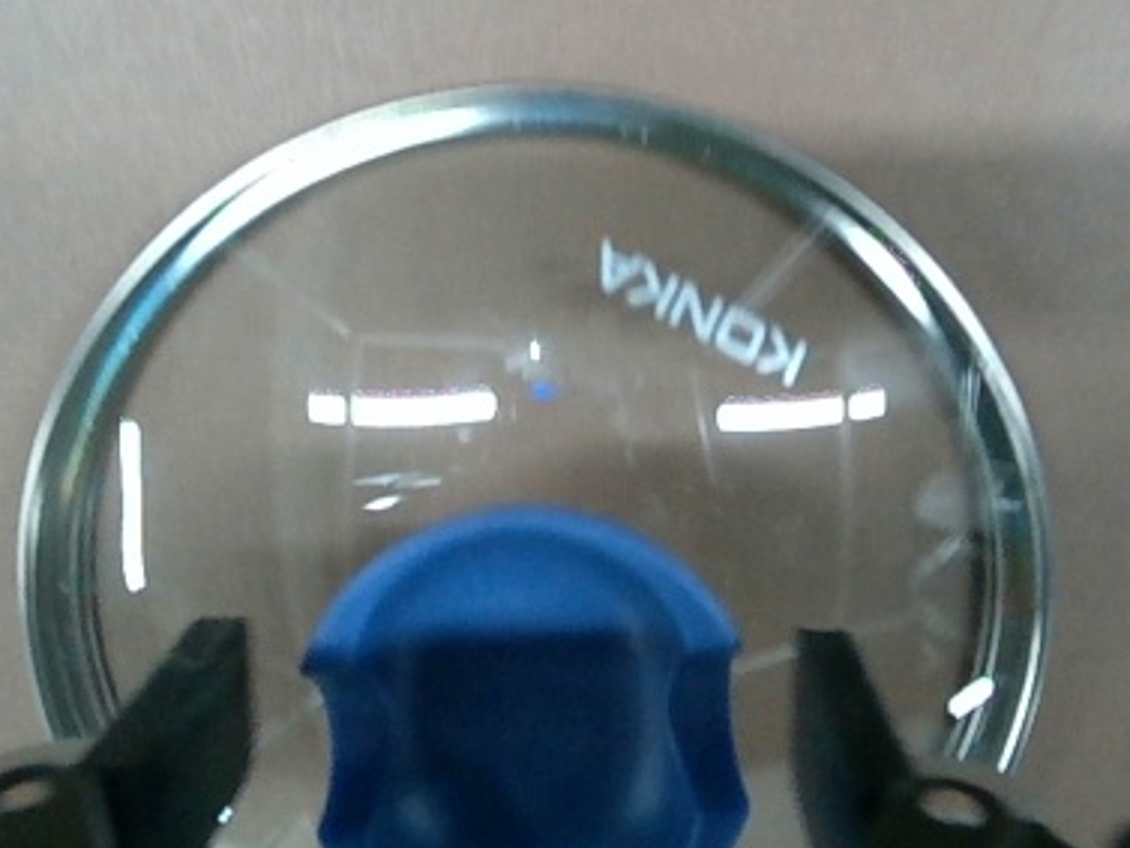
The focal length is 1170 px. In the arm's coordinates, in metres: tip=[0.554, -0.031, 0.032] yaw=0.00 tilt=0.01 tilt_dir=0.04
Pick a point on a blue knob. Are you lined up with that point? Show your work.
Blue knob: at (520, 669)
Where the gripper would land: (520, 715)
Error right in the picture ≈ 0.002 m
Error up in the picture ≈ 0.015 m
Picture right, in the arm's axes = (cos(yaw), sin(yaw)) = (cos(0.00), sin(0.00)) = (1.000, 0.000)
Picture up, in the arm's axes = (-sin(yaw), cos(yaw)) = (0.000, 1.000)
Move = error right × picture right + error up × picture up = 0.002 × (1.000, 0.000) + 0.015 × (0.000, 1.000) = (0.002, 0.015) m
Target = tip + move = (0.554, -0.031) + (0.002, 0.015) = (0.556, -0.016) m
Distance to move = √(0.002² + 0.015²) = 0.015 m
Lined up (within 0.02 m)? 0.015 < 0.02, so yes
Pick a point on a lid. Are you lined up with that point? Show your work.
Lid: at (606, 310)
Where the gripper would land: (520, 715)
Error right in the picture ≈ 0.014 m
Error up in the picture ≈ 0.053 m
Picture right, in the arm's axes = (cos(yaw), sin(yaw)) = (cos(0.00), sin(0.00)) = (1.000, 0.000)
Picture up, in the arm's axes = (-sin(yaw), cos(yaw)) = (0.000, 1.000)
Move = error right × picture right + error up × picture up = 0.014 × (1.000, 0.000) + 0.053 × (0.000, 1.000) = (0.014, 0.053) m
Target = tip + move = (0.554, -0.031) + (0.014, 0.053) = (0.568, 0.022) m
Distance to move = √(0.014² + 0.053²) = 0.055 m
Lined up (within 0.02 m)? 0.055 ≥ 0.02, so no
